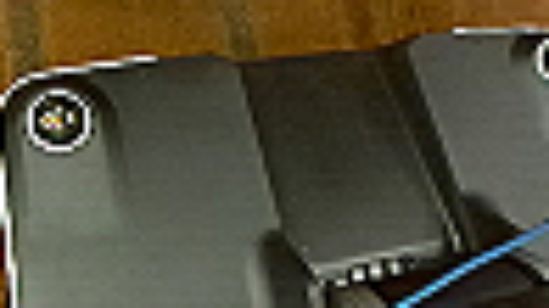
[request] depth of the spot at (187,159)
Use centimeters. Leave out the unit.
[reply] 44.9
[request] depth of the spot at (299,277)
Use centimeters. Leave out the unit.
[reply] 42.9
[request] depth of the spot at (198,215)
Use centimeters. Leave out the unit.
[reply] 43.2
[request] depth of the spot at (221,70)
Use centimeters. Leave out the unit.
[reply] 49.1
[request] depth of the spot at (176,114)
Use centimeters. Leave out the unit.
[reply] 46.2
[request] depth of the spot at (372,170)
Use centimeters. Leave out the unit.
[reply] 51.6
